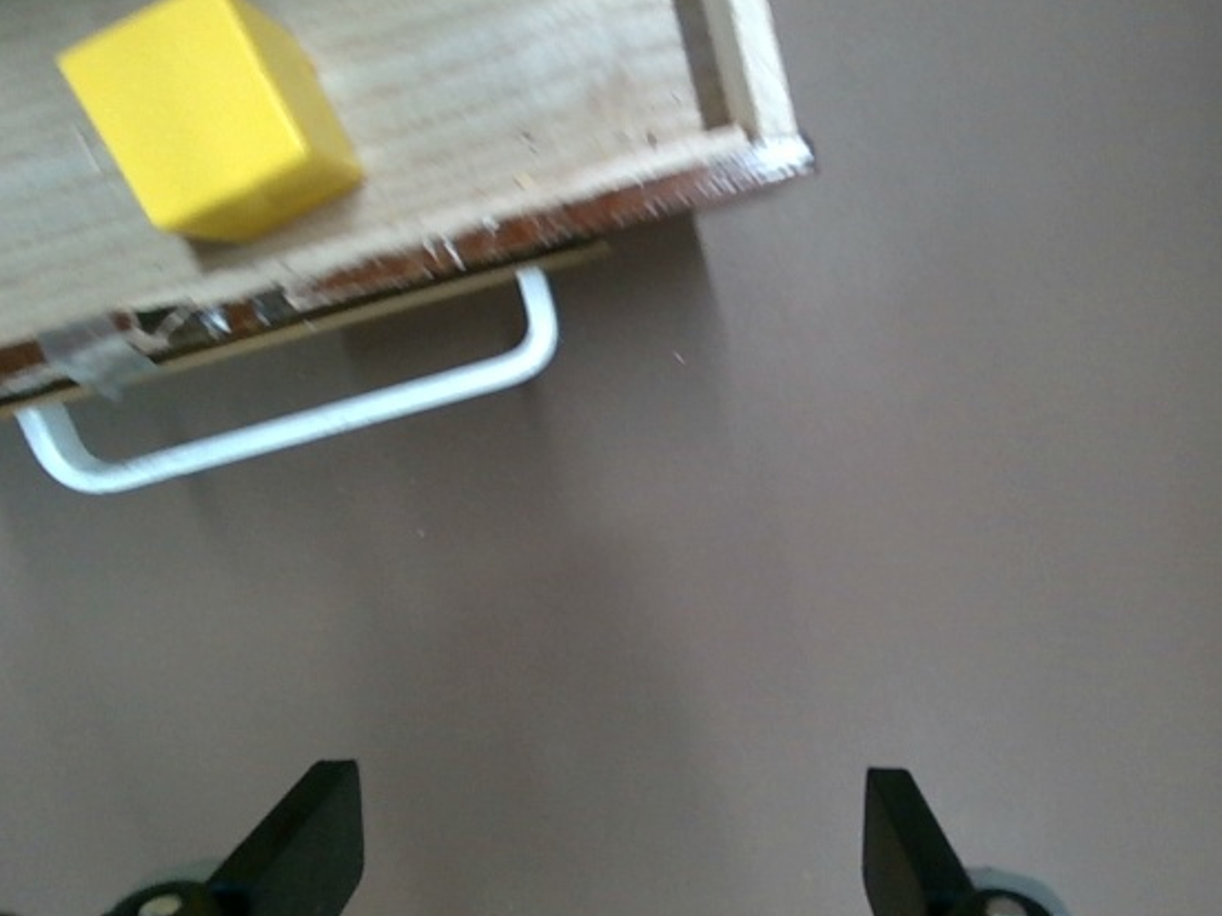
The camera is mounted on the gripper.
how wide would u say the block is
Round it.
7 centimetres
